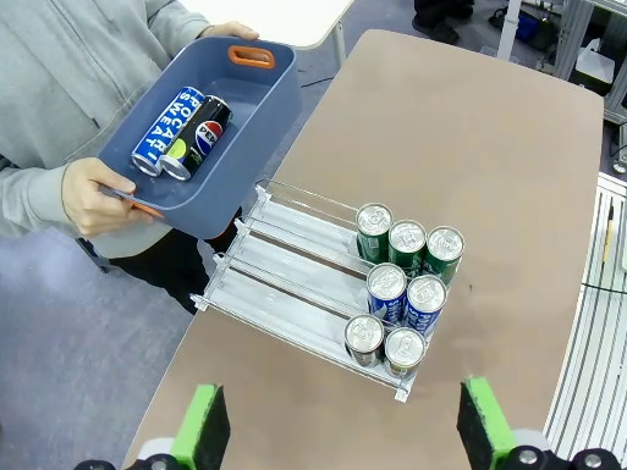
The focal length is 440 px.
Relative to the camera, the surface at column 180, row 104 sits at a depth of 0.59m.
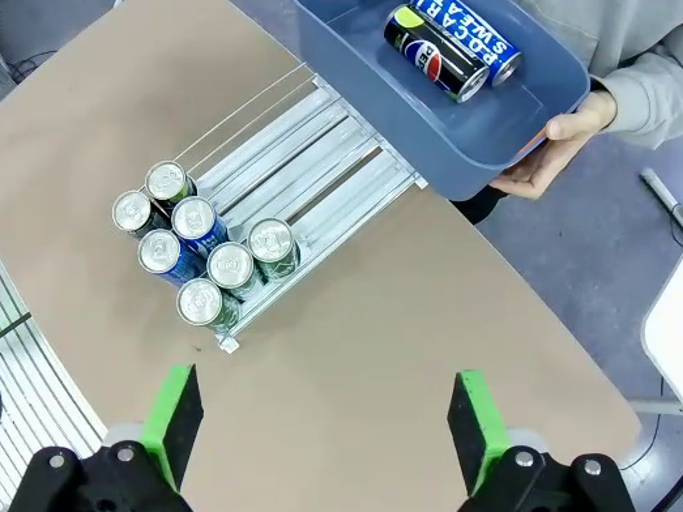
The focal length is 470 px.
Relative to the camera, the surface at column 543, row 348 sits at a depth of 0.64m.
